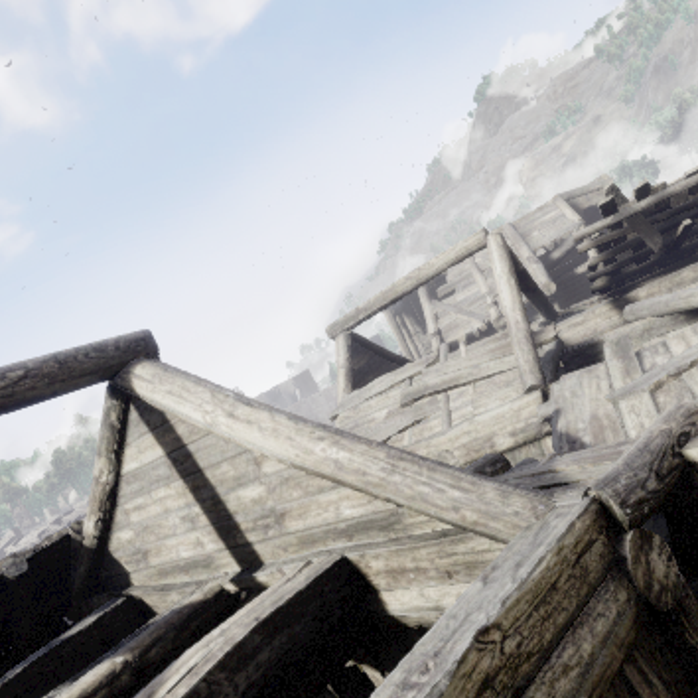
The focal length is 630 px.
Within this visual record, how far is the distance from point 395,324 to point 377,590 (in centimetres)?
2540

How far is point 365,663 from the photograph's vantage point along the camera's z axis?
5847 mm

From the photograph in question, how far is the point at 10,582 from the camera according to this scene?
8.08 m

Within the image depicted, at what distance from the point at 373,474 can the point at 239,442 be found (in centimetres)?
157

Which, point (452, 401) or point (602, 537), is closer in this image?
point (602, 537)

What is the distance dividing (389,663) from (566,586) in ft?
9.92

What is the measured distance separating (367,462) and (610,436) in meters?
5.24

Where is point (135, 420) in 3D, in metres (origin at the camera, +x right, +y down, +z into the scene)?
(-2.38, 0.85, 7.28)

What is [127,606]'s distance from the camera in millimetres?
8076

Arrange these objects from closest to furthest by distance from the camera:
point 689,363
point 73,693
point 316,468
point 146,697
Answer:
point 146,697 < point 316,468 < point 73,693 < point 689,363

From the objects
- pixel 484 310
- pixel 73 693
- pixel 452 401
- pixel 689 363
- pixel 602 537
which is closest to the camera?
pixel 602 537

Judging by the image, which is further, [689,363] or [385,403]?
[385,403]

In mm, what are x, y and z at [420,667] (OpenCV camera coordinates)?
(345, 1522, 2858)

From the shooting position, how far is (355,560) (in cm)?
523

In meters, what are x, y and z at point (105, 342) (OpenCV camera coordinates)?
(-2.57, -0.03, 7.03)

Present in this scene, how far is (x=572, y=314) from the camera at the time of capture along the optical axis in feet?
60.7

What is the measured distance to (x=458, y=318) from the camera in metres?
25.3

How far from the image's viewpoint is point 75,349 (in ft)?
22.4

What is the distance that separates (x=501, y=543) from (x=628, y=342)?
25.8 ft

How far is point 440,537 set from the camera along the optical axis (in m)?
4.56

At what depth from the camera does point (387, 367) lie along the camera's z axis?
61.1ft

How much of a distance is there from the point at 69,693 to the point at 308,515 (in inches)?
103
